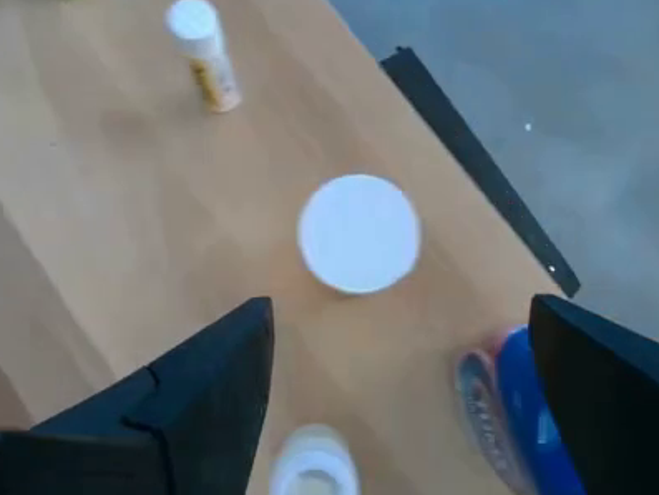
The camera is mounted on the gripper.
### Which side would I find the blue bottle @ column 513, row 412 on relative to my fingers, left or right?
The answer is right.

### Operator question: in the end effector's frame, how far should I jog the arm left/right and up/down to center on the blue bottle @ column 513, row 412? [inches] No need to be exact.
Shift 2 inches right and 3 inches down.

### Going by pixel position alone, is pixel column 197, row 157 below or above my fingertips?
Pixel column 197, row 157 appears above the fingertips in the frame.

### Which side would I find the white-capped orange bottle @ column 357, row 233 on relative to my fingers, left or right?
The answer is left.

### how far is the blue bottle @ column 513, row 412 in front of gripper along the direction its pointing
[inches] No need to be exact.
Around 2 inches forward.

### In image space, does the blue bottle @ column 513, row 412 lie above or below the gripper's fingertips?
In the 2D image, the blue bottle @ column 513, row 412 is below the gripper's fingertips.

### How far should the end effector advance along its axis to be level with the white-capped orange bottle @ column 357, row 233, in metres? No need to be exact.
0.09 metres forward.

